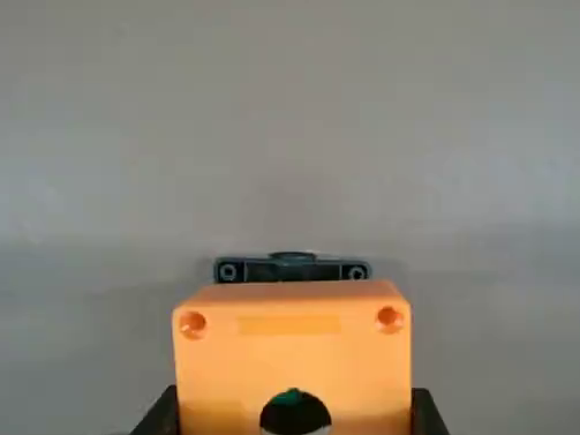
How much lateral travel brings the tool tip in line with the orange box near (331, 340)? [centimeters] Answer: Right 1.1 cm.
